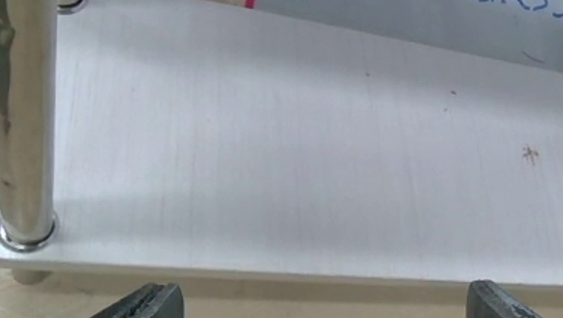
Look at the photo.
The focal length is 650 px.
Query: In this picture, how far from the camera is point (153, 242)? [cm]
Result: 37.4
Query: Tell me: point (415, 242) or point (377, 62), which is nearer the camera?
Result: point (415, 242)
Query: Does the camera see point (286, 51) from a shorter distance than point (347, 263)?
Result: no
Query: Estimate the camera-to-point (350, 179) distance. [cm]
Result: 43.4
